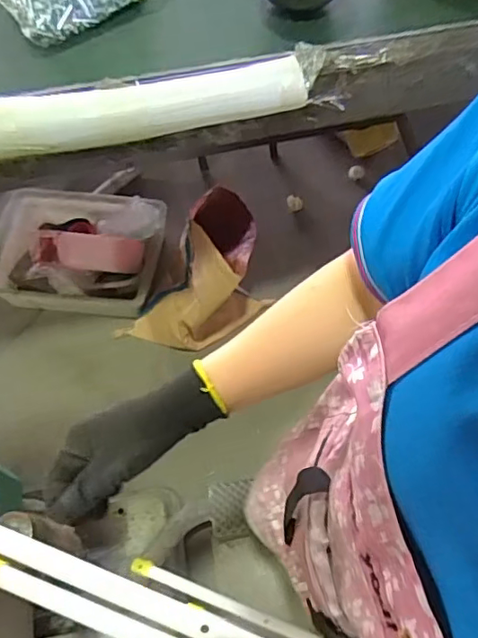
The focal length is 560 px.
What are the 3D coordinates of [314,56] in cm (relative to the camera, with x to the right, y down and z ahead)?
(11.7, -38.8, 85.5)

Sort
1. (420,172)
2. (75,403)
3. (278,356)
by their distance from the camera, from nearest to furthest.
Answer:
(420,172) → (278,356) → (75,403)

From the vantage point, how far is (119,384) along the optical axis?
1860 millimetres

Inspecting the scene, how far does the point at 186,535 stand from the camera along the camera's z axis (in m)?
1.34

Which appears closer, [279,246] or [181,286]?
[181,286]

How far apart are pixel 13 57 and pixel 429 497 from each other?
971 mm

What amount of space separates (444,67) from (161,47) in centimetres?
47.0

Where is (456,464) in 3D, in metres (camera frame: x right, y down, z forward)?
(0.086, 0.057, 0.208)

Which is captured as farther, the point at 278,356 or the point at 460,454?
the point at 278,356

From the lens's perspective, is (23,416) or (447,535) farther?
(23,416)

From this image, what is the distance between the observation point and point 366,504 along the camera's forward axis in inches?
10.21

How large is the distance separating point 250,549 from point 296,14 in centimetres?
116.5

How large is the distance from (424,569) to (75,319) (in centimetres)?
176.7

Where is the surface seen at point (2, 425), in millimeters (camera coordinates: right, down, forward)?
(-610, 285, 1535)

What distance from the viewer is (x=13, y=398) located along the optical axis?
1600 millimetres

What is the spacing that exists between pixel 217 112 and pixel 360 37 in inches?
11.07

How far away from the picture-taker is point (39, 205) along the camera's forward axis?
75.27 inches

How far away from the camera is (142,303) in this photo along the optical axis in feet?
5.67

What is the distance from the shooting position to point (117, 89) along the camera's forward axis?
0.86m

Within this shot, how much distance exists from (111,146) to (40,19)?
23.0 centimetres

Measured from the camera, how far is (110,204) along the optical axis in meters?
1.92

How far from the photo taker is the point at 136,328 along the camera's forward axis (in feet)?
5.55

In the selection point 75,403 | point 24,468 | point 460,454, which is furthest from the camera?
point 75,403
